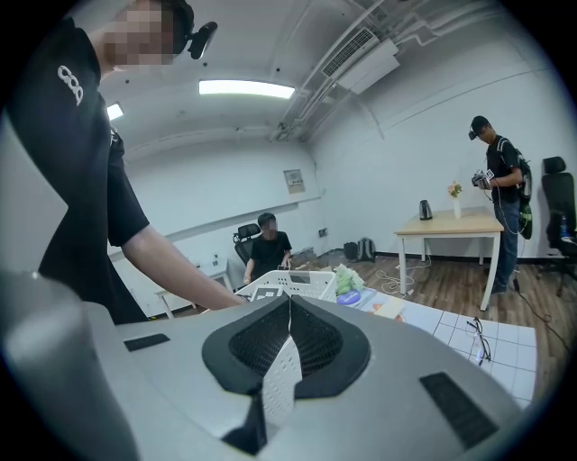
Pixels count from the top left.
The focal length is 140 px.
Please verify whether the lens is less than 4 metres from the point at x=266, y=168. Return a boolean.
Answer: true
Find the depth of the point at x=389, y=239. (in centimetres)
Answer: It's roughly 214.8 centimetres from the lens.
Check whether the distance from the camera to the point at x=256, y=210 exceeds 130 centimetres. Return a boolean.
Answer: true
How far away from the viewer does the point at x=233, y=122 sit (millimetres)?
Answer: 2072 millimetres.
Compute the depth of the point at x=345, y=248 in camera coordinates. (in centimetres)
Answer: That's 273.8 centimetres.
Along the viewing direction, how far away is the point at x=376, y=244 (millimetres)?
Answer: Roughly 2401 millimetres from the viewpoint.
